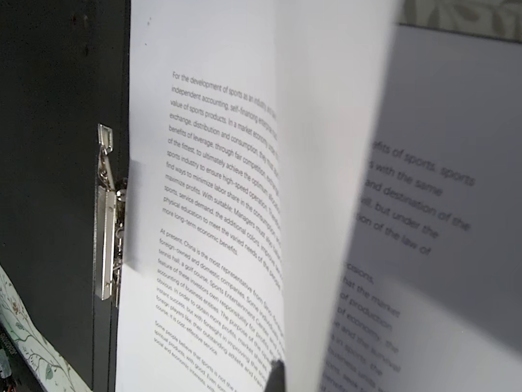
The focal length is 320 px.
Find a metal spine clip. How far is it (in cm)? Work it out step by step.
Pixel: (110, 191)
Opposite edges: (107, 299), (112, 132)
Span in pixels = sqrt((112 - 107)**2 + (299 - 132)**2) = 167 px
Real span ~ 9.6 cm
Depth = focal length * real span / span in pixels = 320 * 9.6 / 167 = 18.4 cm
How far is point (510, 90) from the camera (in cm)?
9.1
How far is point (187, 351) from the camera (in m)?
0.200
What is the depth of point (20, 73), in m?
0.268
